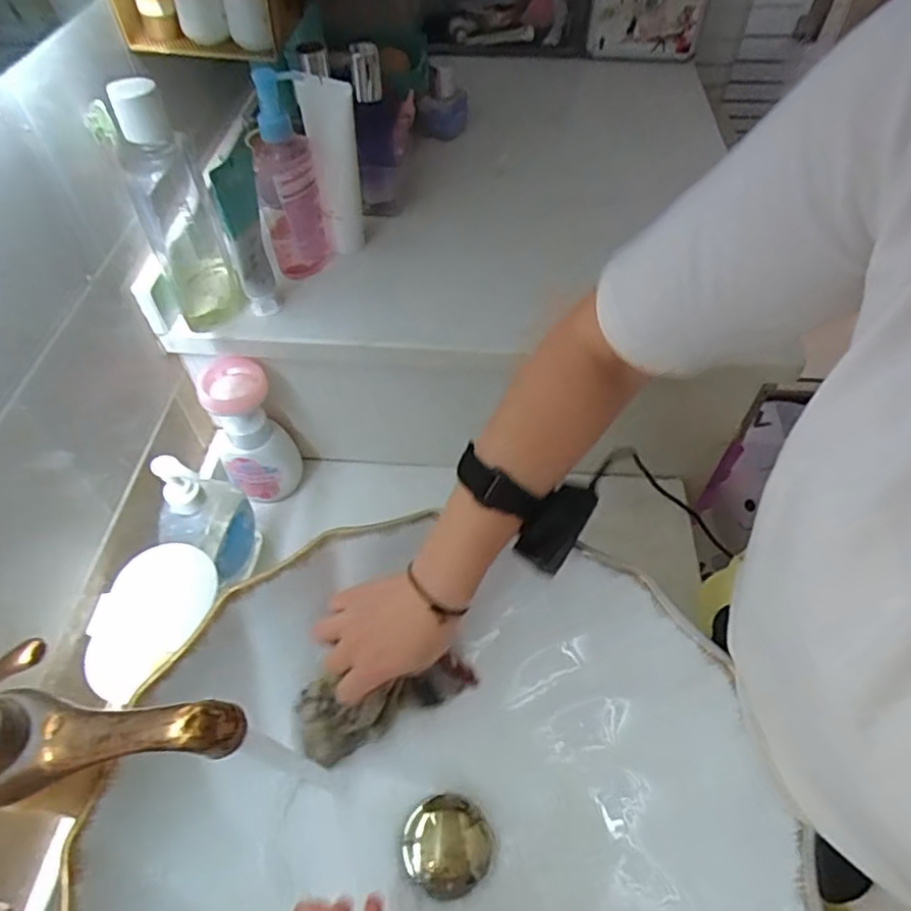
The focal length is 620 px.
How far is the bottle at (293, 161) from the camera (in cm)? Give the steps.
Endpoints: (261, 65), (305, 278)
Actual span ≈ 20.0 cm
Span in the image = √((305 − 261)² + (278 − 65)²) = 217 px
Depth = focal length × actual span / span in the image = 620 × 20.0 / 217 = 57.1 cm
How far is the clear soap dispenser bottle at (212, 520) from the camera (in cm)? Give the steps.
Endpoints: (149, 464), (261, 542)
Actual span ≈ 13.0 cm
Span in the image = √((261 − 149)² + (542 − 464)²) = 136 px
Depth = focal length × actual span / span in the image = 620 × 13.0 / 136 = 59.3 cm
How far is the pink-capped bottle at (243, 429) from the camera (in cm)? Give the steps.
Endpoints: (216, 358), (279, 501)
Actual span ≈ 16.8 cm
Span in the image = √((279 − 216)² + (501 − 358)²) = 156 px
Depth = focal length × actual span / span in the image = 620 × 16.8 / 156 = 66.8 cm
